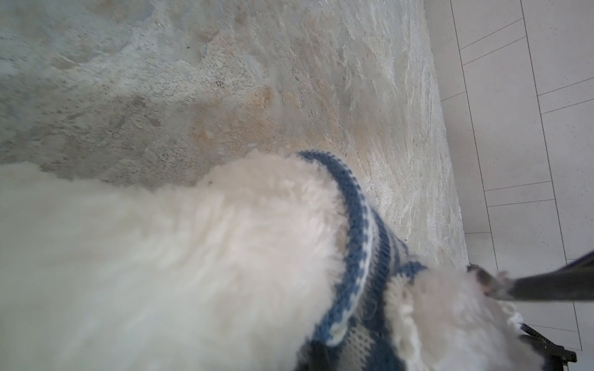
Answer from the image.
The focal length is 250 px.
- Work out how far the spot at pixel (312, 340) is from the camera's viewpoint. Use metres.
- The spot at pixel (312, 340) sits about 0.073 m away.
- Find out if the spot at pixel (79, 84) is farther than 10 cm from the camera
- yes
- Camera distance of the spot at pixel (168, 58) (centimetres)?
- That's 17.4 cm.
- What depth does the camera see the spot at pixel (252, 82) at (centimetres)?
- The spot at pixel (252, 82) sits about 21.9 cm away.
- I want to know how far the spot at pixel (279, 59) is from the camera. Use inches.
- Around 9.7 in.
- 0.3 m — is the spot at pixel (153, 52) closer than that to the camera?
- yes
